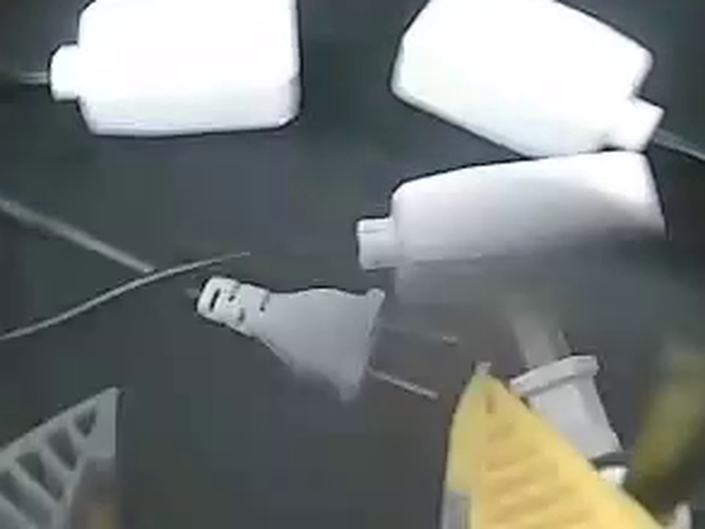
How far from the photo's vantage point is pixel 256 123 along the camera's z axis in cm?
25.1

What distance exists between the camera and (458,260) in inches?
8.89

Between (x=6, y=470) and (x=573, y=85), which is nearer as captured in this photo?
(x=6, y=470)

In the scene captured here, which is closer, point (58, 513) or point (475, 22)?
point (58, 513)

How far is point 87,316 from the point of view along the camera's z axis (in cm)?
23.2

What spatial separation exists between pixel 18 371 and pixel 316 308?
6.4 centimetres

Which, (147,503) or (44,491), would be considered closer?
(44,491)

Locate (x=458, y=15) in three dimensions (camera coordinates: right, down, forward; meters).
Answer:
(0.024, -0.056, 0.252)

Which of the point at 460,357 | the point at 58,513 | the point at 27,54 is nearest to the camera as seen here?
the point at 58,513

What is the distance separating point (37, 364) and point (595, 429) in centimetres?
11.3

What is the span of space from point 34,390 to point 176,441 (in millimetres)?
32

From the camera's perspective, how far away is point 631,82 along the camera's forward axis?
0.253 metres

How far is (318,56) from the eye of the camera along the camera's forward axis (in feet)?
0.874

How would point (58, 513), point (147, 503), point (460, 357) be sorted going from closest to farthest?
point (58, 513) → point (147, 503) → point (460, 357)

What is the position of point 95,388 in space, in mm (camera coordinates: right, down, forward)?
(-54, 26, 225)

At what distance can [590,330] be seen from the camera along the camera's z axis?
242 millimetres

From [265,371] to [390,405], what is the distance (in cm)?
2.7

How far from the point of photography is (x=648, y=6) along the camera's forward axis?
28.2 centimetres

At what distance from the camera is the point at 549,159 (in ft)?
0.759

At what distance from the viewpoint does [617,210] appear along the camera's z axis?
22.6 centimetres

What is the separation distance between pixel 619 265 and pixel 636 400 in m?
0.030

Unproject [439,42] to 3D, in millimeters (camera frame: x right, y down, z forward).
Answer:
(19, -50, 249)

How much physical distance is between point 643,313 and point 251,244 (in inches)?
3.32
